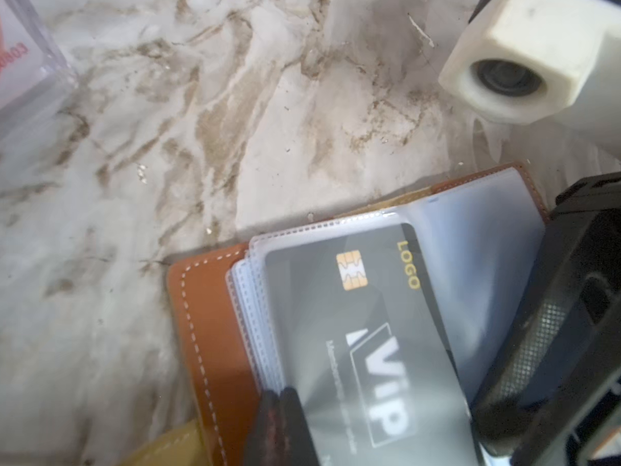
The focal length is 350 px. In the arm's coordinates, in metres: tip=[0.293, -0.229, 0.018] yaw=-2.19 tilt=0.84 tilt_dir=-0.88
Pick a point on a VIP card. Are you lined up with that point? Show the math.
VIP card: pixel (373, 355)
Going straight down, the gripper lands at: (266, 410)
Offset right in the image ≈ 0.030 m
Offset up in the image ≈ 0.014 m
Image right, in the arm's axes = (cos(yaw), sin(yaw)) = (cos(-2.19), sin(-2.19)) = (-0.580, -0.814)
Image up, in the arm's axes = (-sin(yaw), cos(yaw)) = (0.814, -0.580)
Move = offset right × image right + offset up × image up = 0.030 × (-0.580, -0.814) + 0.014 × (0.814, -0.580) = (-0.006, -0.033) m
Target = tip + move = (0.293, -0.229) + (-0.006, -0.033) = (0.287, -0.262) m
Length of the move = √((-0.006)² + (-0.033)²) = 0.034 m
Lined up (within 0.02 m)? 0.034 ≥ 0.02, so no
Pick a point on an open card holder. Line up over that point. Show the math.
Open card holder: pixel (209, 333)
Going straight down, the gripper lands at: (266, 410)
Offset right in the image ≈ -0.019 m
Offset up in the image ≈ 0.020 m
Image right, in the arm's axes = (cos(yaw), sin(yaw)) = (cos(-2.19), sin(-2.19)) = (-0.580, -0.814)
Image up, in the arm's axes = (-sin(yaw), cos(yaw)) = (0.814, -0.580)
Move = offset right × image right + offset up × image up = -0.019 × (-0.580, -0.814) + 0.020 × (0.814, -0.580) = (0.027, 0.004) m
Target = tip + move = (0.293, -0.229) + (0.027, 0.004) = (0.320, -0.225) m
Length of the move = √(0.027² + 0.004²) = 0.027 m
Already lined up (within 0.02 m)? 0.027 ≥ 0.02, so no
